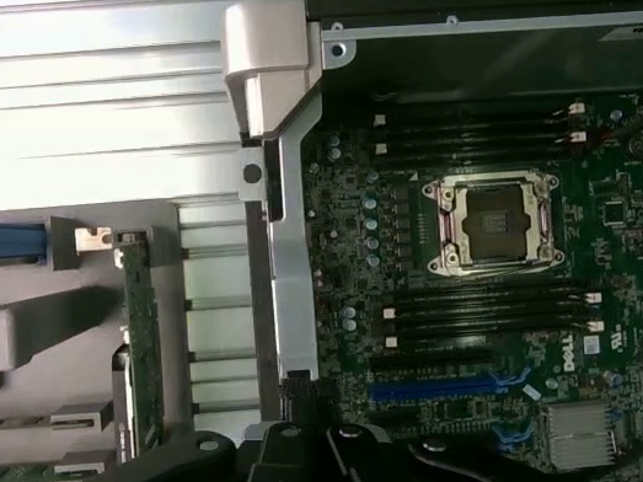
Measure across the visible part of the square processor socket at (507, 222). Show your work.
Real span ≈ 8.3 cm
Opposite edges: (440, 227), (551, 220)
Span in the image = sqrt((551 - 440)^2 + (227 - 220)^2) = 111 px
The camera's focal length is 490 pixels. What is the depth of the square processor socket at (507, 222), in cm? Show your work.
Distance = focal length * real span / span in the image = 490 * 8.3 / 111 = 36.6 cm
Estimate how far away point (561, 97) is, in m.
0.354
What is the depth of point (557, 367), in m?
0.355
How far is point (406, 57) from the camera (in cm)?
25.4
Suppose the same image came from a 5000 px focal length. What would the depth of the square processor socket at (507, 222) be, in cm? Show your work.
Distance = focal length * real span / span in the image = 5000 * 8.3 / 111 = 373.9 cm
